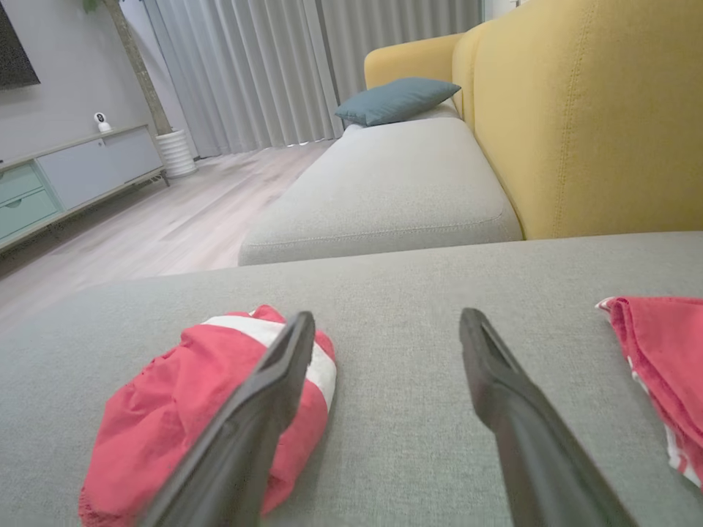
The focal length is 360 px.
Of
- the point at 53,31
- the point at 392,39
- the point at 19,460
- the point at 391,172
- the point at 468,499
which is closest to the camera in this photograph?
the point at 468,499

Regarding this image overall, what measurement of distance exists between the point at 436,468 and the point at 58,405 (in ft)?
1.16

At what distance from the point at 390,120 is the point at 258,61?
2.59 metres

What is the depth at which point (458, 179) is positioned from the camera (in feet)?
2.47

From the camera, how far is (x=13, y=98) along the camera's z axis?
93.91 inches

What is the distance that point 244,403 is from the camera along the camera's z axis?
0.07m

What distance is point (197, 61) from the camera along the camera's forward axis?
3.74 metres

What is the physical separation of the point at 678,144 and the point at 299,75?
3670 mm

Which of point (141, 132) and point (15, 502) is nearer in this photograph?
point (15, 502)

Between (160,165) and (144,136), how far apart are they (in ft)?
0.78

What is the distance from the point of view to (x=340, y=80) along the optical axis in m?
3.59

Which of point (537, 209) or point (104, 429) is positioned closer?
point (104, 429)

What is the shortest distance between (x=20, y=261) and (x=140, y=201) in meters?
0.91

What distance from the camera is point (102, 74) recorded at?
3.04 m

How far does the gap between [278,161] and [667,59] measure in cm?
310.8

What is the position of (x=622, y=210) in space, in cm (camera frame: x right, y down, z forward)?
(39.6, -7.9, 49.8)

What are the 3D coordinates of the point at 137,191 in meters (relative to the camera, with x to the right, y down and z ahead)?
(-1.818, -0.608, 3.260)

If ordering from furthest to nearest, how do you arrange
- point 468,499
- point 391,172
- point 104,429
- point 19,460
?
point 391,172 > point 19,460 > point 104,429 > point 468,499

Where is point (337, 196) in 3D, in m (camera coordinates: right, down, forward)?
(-0.029, -0.140, 0.780)

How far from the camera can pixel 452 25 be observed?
3.19m

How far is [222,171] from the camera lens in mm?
3305

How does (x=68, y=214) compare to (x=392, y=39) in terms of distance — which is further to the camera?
(x=392, y=39)

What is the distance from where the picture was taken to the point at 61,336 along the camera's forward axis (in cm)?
46.8
